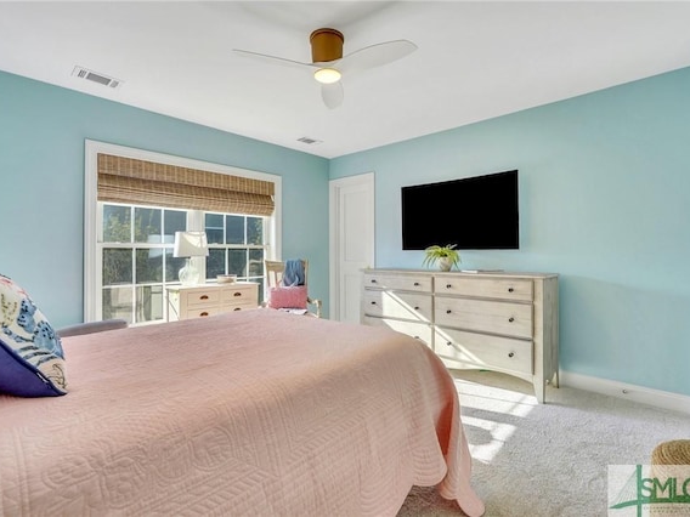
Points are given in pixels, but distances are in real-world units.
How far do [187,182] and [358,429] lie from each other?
3.29 meters

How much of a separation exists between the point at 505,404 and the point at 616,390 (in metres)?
1.00

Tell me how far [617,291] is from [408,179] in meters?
2.40

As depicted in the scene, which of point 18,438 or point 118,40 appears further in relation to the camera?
point 118,40

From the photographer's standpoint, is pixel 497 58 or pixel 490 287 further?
pixel 490 287

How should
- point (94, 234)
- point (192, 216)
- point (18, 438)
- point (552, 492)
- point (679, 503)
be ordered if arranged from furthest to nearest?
point (192, 216) → point (94, 234) → point (552, 492) → point (679, 503) → point (18, 438)

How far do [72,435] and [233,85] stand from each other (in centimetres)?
279

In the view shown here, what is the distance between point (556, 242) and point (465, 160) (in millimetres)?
1263

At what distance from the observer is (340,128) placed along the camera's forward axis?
3898mm

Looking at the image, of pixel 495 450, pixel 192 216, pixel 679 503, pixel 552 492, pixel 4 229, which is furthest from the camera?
pixel 192 216

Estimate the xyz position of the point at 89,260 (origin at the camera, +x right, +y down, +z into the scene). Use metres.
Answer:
(-2.25, 0.02, 3.06)

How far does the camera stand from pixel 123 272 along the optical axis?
3.36 metres

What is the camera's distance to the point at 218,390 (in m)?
1.06

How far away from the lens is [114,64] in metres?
2.55

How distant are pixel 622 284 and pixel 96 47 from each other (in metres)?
4.33

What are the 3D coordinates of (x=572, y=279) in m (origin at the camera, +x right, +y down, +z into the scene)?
(2.06, 0.19, 3.17)

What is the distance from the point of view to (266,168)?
440cm

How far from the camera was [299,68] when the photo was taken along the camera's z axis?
7.76 ft

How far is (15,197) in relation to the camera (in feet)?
8.79

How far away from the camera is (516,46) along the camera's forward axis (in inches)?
92.6

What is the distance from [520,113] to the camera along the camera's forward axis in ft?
11.3

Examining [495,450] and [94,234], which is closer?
[495,450]

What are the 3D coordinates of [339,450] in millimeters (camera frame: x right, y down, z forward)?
(-18, 639, 1157)
